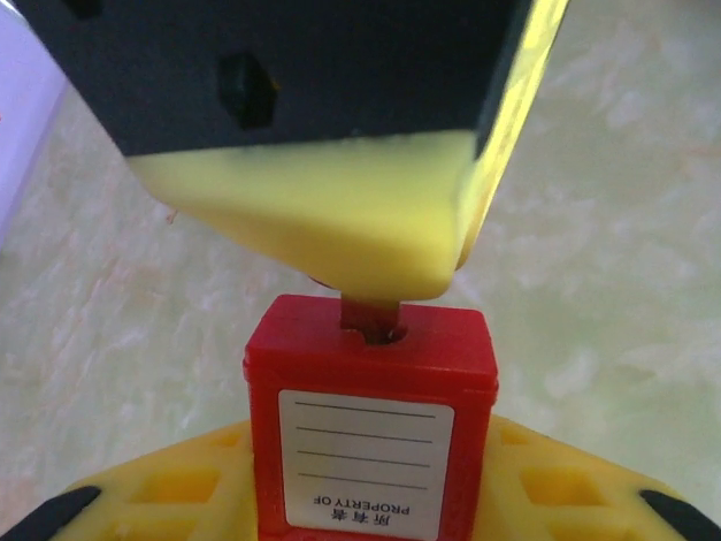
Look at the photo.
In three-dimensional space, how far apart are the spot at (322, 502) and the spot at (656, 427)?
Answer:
about 6 inches
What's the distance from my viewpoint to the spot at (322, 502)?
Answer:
about 3 inches
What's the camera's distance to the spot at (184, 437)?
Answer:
about 11 inches
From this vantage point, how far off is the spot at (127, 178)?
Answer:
about 17 inches
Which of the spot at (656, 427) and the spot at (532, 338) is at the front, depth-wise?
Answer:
the spot at (656, 427)
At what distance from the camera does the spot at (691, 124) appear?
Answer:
about 8 inches
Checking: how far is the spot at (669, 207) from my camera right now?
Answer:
about 8 inches
